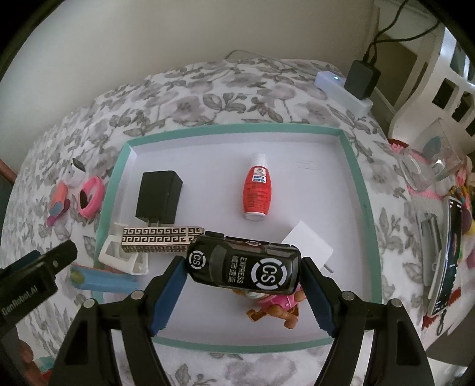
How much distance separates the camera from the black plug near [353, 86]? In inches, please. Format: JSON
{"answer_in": 8.3}
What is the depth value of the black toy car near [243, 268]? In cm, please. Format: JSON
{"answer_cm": 9.4}
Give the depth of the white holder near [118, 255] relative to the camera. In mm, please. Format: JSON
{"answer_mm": 148}
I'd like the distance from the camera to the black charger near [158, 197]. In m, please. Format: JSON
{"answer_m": 0.168}
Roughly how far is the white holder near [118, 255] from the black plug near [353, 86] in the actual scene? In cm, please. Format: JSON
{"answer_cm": 40.1}
